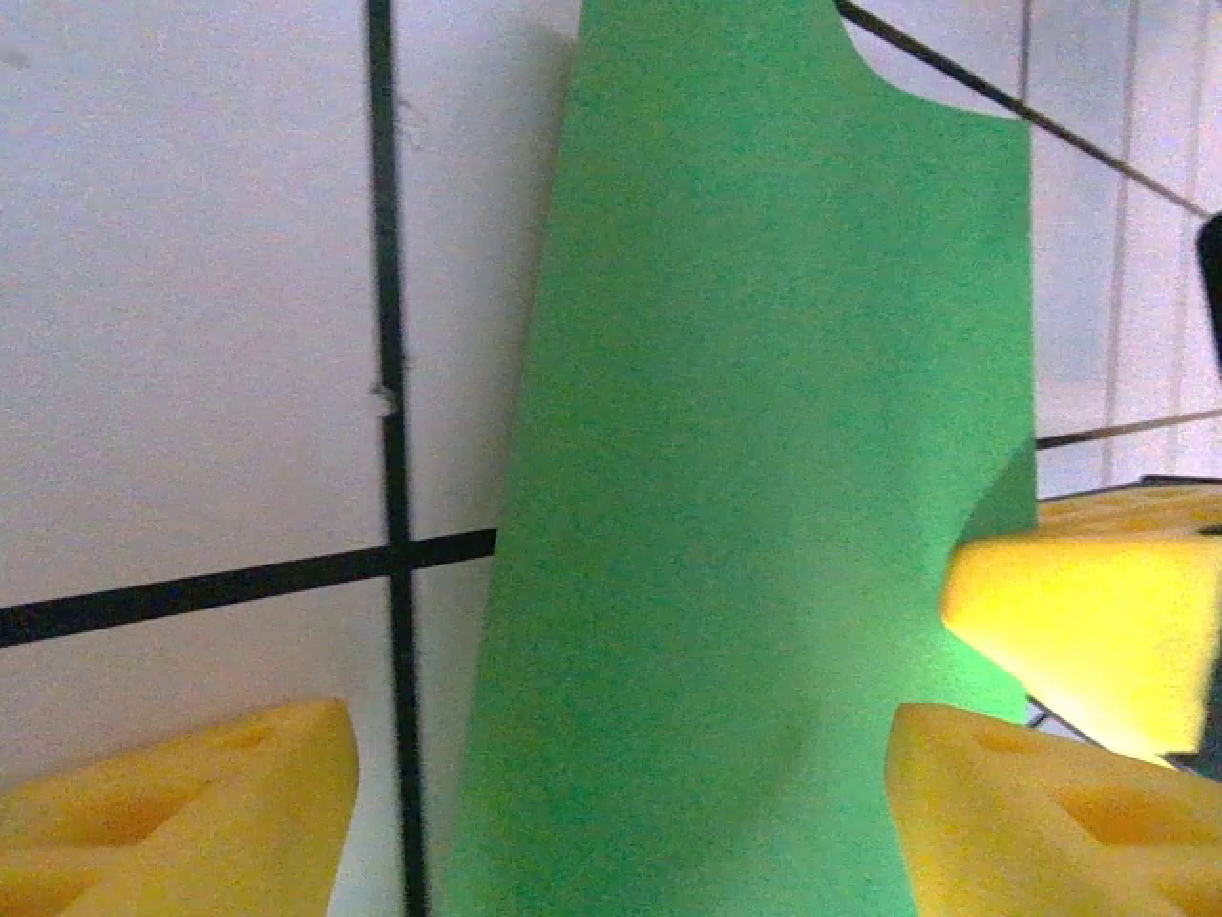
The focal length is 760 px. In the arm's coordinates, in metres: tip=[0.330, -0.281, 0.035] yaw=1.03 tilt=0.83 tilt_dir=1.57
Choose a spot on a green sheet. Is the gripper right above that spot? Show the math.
Green sheet: at (774, 409)
Going straight down, the gripper lands at: (535, 699)
Offset right in the image ~ 0.041 m
Offset up in the image ~ 0.040 m
Image right, in the arm's axes = (cos(yaw), sin(yaw)) = (cos(1.03), sin(1.03)) = (0.515, 0.857)
Image up, in the arm's axes = (-sin(yaw), cos(yaw)) = (-0.857, 0.515)
Move = offset right * image right + offset up * image up = 0.041 * (0.515, 0.857) + 0.040 * (-0.857, 0.515) = (-0.013, 0.056) m
Target = tip + move = (0.330, -0.281) + (-0.013, 0.056) = (0.317, -0.225) m
Distance to move = sqrt((-0.013)**2 + 0.056**2) = 0.057 m
Lined up (within 0.02 m)? 0.057 >= 0.02, so no
